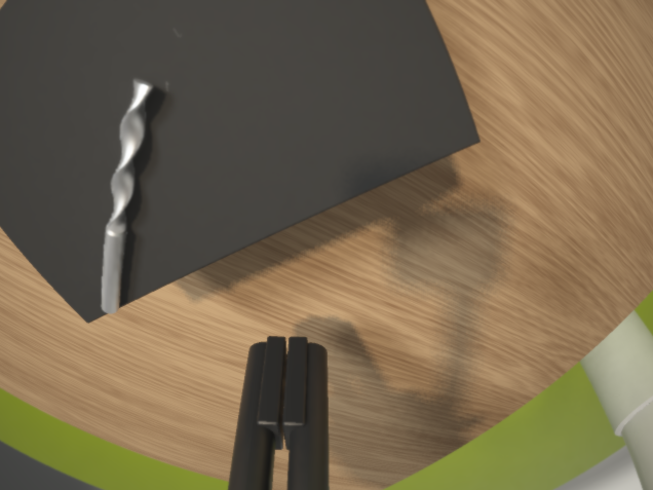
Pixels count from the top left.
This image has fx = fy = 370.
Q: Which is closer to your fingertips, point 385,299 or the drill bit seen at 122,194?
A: Point 385,299.
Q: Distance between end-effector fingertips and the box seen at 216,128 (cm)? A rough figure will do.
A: About 9 cm.
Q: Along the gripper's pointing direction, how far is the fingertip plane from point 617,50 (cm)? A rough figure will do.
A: About 4 cm.
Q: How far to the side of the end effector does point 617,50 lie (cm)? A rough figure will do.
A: Right by 13 cm.
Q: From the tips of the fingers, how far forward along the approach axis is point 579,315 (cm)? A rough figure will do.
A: About 4 cm.
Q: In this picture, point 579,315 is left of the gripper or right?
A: Right.
